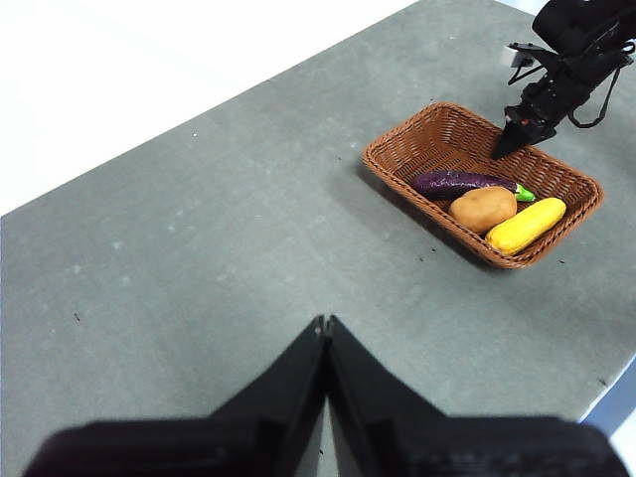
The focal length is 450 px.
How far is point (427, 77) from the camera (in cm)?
87.7
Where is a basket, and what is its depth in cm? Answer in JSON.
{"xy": [444, 138], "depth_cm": 75.2}
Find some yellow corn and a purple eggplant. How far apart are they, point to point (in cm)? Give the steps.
Yellow corn: pixel (522, 229), depth ≈ 56.7 cm
Purple eggplant: pixel (438, 184), depth ≈ 64.6 cm
Gap across the image ≈ 10.7 cm
Depth gap = 64.6 - 56.7 = 7.9 cm
Distance = √(gap across the image² + depth gap²) = √(10.7² + 7.9²) = 13.3 cm
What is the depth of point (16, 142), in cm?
69.1
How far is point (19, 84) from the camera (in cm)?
64.5
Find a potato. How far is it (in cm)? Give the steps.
Pixel: (484, 208)
Edges: (458, 222), (510, 192)
Span in pixels = √((510 - 458)² + (222 - 192)²) = 60 px
Real span ≈ 8.3 cm
Distance = focal length × real span / span in pixels = 450 × 8.3 / 60 = 62.3 cm
